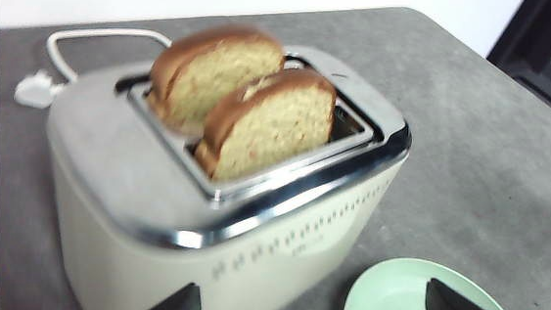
What's the range from the camera to the toaster at (181, 235)? (in metres) Answer in a sentence.
=> The z-distance from the camera to the toaster at (181, 235) is 0.231 meters.
What lateral correction lines the TCP up with the toaster at (181, 235)? (in metres) Answer in a sentence.
=> The lateral move that lines the hand up with the toaster at (181, 235) is 0.070 meters to the left.
